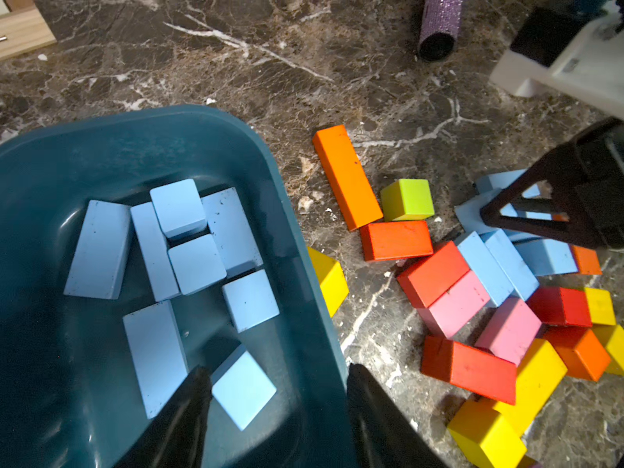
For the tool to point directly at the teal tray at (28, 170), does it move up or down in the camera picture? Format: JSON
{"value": "up"}
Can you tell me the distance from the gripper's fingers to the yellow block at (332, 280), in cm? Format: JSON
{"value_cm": 10.9}
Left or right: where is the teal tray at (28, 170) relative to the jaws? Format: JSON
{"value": "left"}
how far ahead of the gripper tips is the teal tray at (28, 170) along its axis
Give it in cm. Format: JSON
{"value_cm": 8.0}
